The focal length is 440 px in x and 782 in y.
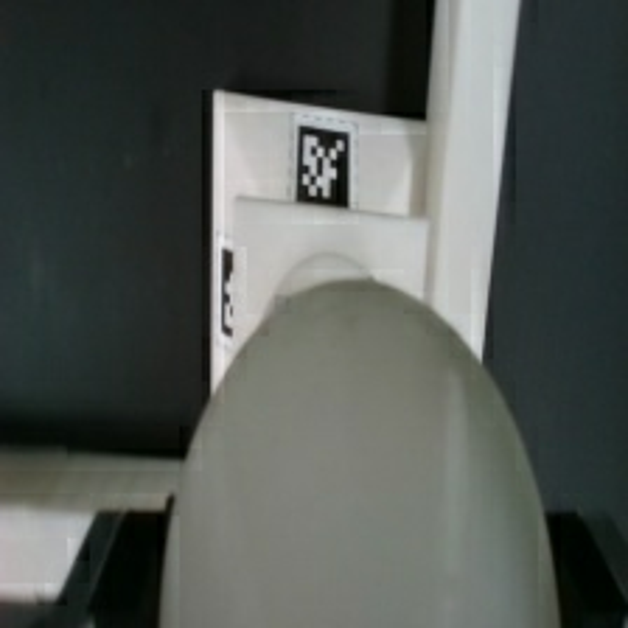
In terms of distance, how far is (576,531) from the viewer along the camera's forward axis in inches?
3.40

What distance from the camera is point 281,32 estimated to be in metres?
0.177

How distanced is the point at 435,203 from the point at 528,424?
0.085 meters

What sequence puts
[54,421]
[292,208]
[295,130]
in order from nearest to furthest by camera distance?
[292,208] < [295,130] < [54,421]

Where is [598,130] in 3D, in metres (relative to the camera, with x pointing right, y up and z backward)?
(0.119, 0.043, -0.189)

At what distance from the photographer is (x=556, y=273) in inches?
7.77

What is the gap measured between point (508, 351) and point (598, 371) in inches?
1.71

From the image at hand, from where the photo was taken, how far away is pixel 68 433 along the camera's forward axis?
0.642 feet

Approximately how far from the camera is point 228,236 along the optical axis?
0.578ft

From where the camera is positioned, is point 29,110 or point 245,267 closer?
point 245,267

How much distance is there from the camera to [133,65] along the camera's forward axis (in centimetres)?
17.6

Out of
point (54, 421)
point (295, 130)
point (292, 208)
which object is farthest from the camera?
point (54, 421)

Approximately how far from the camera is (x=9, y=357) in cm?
19.0

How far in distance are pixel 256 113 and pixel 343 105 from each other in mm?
36

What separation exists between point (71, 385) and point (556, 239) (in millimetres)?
214

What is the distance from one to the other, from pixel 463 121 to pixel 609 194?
86mm

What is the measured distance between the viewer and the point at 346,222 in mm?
128

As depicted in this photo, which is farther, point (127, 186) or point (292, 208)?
point (127, 186)

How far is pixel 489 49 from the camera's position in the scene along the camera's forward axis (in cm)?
15.2

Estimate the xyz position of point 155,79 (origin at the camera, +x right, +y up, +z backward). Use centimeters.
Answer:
(-6.5, 5.1, -17.7)

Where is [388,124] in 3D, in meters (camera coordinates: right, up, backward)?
(0.028, 0.041, -0.175)

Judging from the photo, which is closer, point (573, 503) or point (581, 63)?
point (581, 63)

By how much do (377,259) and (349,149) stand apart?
5.1cm
